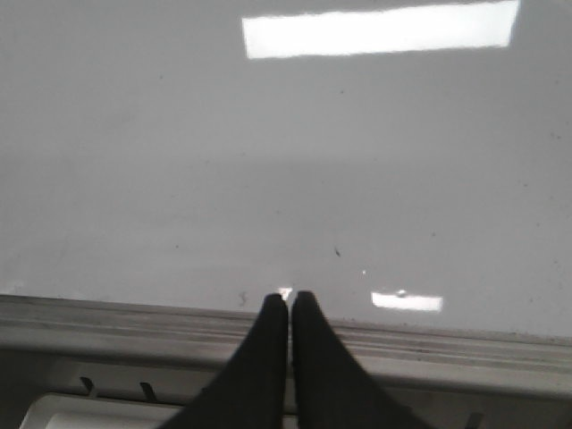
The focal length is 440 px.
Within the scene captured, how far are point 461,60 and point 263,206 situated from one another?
9.6 centimetres

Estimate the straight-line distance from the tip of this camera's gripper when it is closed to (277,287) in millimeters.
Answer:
54

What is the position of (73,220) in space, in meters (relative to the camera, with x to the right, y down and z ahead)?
(-0.090, 0.006, 0.183)

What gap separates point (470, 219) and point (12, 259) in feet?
0.606

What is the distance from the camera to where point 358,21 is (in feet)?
0.580

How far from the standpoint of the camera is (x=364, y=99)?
0.175m

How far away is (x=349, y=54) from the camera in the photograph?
0.177 metres

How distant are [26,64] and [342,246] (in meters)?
0.156

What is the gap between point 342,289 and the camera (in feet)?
0.552

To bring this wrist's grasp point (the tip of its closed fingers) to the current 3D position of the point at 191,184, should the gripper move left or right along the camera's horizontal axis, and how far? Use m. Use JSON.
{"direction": "left", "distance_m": 0.041}

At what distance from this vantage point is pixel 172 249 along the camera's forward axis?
178 millimetres

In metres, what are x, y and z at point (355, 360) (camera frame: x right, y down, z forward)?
(0.012, 0.029, 0.081)

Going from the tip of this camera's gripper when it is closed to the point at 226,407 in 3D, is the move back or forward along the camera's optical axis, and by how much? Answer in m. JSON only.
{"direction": "back", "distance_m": 0.051}

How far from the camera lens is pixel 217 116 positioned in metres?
0.181

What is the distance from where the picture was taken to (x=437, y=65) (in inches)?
6.79

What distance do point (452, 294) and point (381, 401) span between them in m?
0.108

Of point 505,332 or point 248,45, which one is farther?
point 248,45

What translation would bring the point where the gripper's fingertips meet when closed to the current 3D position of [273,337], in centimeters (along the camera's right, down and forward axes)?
(-0.4, -0.5, -2.9)

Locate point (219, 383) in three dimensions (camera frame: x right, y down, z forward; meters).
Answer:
(-0.012, 0.030, 0.074)

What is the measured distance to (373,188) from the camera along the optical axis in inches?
6.77

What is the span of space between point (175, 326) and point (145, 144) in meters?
0.075

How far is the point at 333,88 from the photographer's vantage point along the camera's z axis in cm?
17.7

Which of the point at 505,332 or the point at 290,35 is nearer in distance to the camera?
the point at 505,332

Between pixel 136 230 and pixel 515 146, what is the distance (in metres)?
0.152
